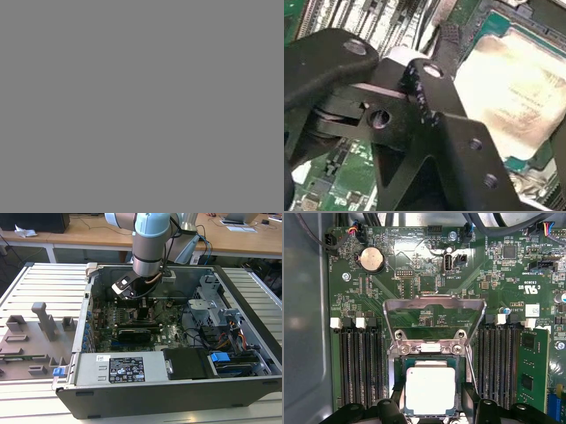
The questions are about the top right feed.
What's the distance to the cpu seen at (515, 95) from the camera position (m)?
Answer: Around 0.143 metres
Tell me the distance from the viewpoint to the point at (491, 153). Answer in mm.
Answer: Around 85 millimetres
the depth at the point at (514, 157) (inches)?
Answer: Around 6.4 inches
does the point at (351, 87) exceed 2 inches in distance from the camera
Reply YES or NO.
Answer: YES
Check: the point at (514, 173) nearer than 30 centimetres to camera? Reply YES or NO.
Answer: YES
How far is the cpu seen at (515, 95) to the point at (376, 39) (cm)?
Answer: Around 5.4 centimetres
